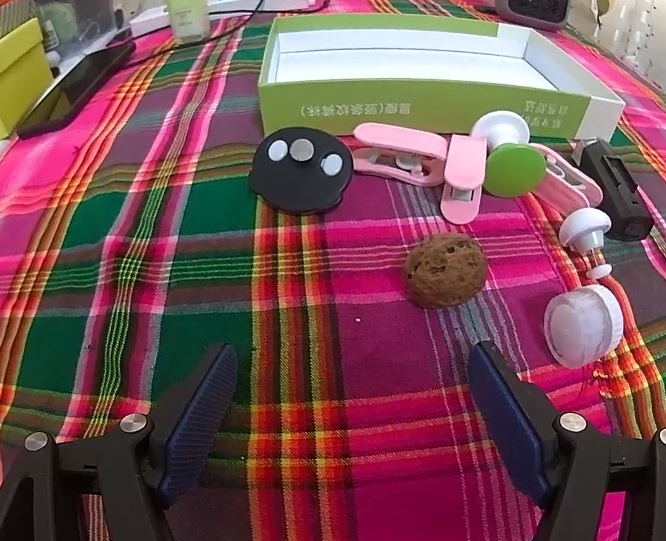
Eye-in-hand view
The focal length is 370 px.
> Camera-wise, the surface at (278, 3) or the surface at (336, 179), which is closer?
the surface at (336, 179)
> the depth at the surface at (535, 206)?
about 16.4cm
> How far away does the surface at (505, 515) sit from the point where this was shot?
about 8.6cm
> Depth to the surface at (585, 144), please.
about 17.1cm
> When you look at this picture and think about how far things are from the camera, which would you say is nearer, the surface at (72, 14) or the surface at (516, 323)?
the surface at (516, 323)
